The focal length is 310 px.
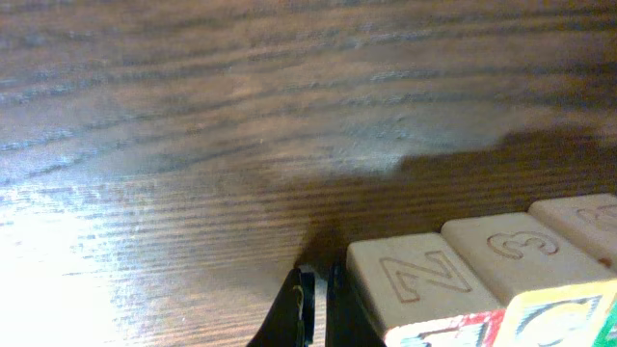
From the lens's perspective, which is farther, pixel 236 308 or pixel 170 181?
pixel 236 308

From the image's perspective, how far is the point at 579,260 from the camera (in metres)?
0.080

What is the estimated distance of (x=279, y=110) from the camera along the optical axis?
7.5cm

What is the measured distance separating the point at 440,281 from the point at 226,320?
0.218ft

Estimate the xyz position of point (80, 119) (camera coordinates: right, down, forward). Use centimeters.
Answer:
(-5.0, -1.2, 6.8)

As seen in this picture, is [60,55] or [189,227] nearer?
[60,55]

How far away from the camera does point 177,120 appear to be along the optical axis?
72 millimetres

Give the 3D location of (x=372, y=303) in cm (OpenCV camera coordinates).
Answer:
(1.5, 3.1, 7.6)

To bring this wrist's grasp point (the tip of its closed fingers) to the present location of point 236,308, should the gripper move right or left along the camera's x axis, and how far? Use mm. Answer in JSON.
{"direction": "left", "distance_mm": 22}

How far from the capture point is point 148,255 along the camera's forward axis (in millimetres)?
86

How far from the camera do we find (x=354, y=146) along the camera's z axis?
0.268 ft

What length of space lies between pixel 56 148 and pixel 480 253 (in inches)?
4.25

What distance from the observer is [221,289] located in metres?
0.095

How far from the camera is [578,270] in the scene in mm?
78

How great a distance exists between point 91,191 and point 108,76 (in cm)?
2.9

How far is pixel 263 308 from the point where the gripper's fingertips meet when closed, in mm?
18

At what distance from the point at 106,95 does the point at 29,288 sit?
0.060 metres

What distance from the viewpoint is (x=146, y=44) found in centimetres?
6.4

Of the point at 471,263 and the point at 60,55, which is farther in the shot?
the point at 471,263

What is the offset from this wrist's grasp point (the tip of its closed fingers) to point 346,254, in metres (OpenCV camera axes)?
(0.013, -0.009, 0.001)

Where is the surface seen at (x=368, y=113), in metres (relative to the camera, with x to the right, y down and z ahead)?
(0.015, -0.015, 0.079)

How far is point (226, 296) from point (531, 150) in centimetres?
10.2

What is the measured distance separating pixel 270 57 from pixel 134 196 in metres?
0.048

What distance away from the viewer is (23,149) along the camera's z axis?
2.71 inches
